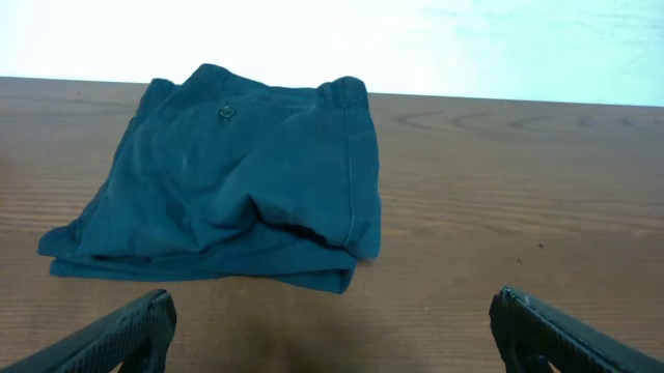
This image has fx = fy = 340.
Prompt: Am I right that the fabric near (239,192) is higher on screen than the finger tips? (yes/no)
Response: yes

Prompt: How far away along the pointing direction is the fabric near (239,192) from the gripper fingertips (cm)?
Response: 14.7

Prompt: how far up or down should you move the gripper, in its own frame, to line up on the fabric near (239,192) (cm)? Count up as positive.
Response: -3.9

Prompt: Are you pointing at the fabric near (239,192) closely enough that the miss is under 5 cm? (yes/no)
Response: no

